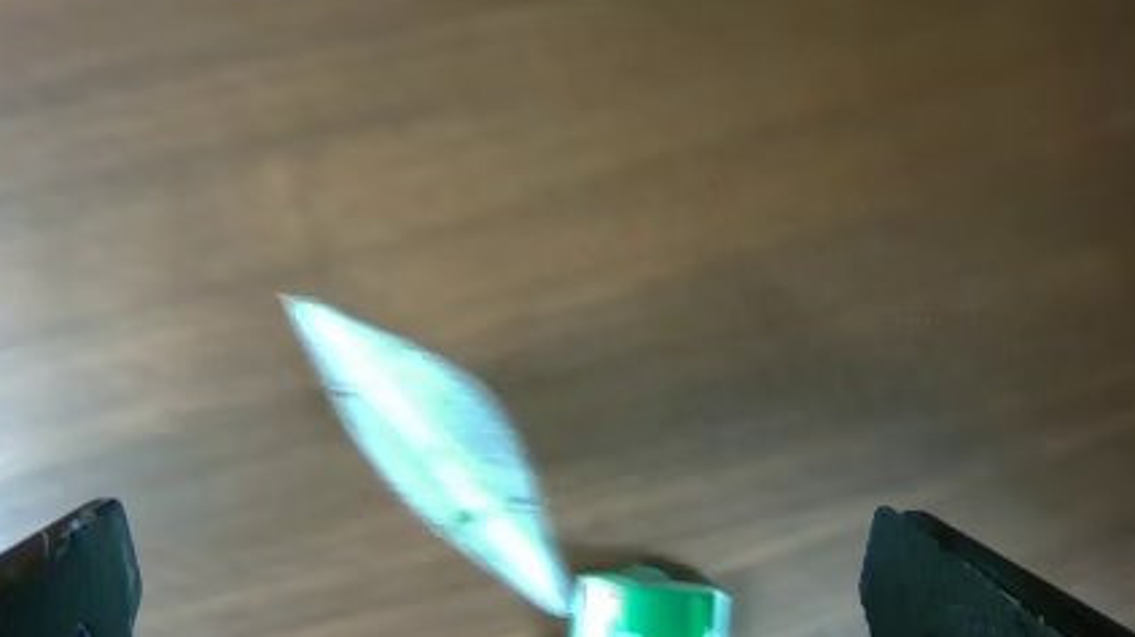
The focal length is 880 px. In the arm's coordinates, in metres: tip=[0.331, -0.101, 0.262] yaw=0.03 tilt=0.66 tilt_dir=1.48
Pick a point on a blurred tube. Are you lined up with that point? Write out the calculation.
Blurred tube: pixel (437, 450)
Where the gripper would land if it went straight down: (457, 460)
Error right in the picture ≈ -0.009 m
Error up in the picture ≈ 0.004 m
Picture right, in the arm's axes = (cos(yaw), sin(yaw)) = (cos(0.03), sin(0.03)) = (1.000, 0.030)
Picture up, in the arm's axes = (-sin(yaw), cos(yaw)) = (-0.030, 1.000)
Move = error right · picture right + error up · picture up = -0.009 · (1.000, 0.030) + 0.004 · (-0.030, 1.000) = (-0.009, 0.004) m
Target = tip + move = (0.331, -0.101) + (-0.009, 0.004) = (0.322, -0.097) m
Distance to move = √((-0.009)² + 0.004²) = 0.010 m
Lined up (within 0.02 m)? 0.010 < 0.02, so yes
